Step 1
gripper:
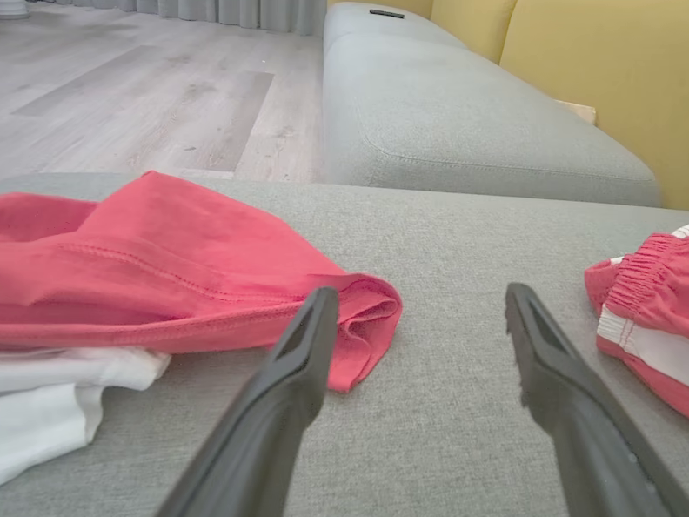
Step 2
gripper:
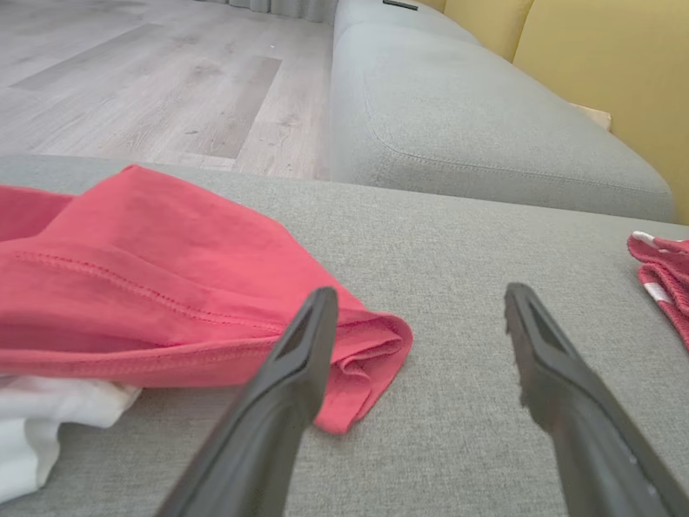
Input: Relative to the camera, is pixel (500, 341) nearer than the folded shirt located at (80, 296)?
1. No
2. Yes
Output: 1. No
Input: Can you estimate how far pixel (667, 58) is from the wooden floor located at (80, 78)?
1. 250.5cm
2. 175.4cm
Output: 2. 175.4cm
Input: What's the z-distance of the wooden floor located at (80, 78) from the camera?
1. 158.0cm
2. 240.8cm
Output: 1. 158.0cm
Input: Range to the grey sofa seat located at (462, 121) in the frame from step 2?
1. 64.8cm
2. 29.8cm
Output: 1. 64.8cm
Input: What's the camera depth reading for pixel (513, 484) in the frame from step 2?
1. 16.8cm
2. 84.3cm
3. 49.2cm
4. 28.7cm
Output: 1. 16.8cm
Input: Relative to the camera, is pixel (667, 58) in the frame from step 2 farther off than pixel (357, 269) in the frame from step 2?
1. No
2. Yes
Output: 2. Yes
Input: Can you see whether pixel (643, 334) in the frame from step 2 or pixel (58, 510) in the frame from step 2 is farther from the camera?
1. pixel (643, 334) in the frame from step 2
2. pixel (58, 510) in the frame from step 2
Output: 1. pixel (643, 334) in the frame from step 2
